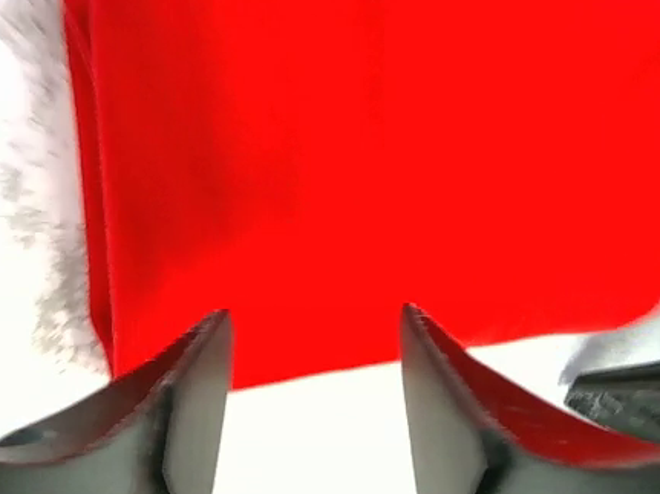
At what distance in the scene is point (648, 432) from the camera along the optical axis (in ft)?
0.931

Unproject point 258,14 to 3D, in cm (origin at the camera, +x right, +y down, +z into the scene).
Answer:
(-1.9, -6.2, 16.0)

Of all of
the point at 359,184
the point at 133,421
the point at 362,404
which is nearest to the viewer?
the point at 133,421

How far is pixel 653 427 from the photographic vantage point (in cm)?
28.1

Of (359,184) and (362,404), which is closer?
(359,184)

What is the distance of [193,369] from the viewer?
0.343ft

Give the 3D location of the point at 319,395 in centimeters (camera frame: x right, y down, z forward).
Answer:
(-0.5, 6.2, 24.8)

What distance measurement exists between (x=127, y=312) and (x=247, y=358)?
0.151 ft

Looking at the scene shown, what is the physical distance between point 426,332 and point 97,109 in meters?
0.102

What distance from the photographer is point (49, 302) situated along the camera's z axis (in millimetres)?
183

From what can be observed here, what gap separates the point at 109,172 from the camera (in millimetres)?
161

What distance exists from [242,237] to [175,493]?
0.104 meters

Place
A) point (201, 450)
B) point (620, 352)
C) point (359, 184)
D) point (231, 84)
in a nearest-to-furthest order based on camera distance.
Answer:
point (201, 450)
point (231, 84)
point (359, 184)
point (620, 352)

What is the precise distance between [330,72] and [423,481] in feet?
0.372

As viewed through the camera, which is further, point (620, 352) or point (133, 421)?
point (620, 352)

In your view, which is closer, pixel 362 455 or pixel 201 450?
pixel 201 450

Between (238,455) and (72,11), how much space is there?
175 millimetres

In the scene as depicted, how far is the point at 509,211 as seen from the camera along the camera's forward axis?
22.1 cm

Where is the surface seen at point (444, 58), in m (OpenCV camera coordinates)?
(0.036, -0.059, 0.187)

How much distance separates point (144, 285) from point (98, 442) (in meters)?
0.109

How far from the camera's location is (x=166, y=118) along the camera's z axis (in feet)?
0.535

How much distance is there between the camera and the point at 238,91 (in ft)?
0.545

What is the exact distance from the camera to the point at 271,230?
18.8 centimetres
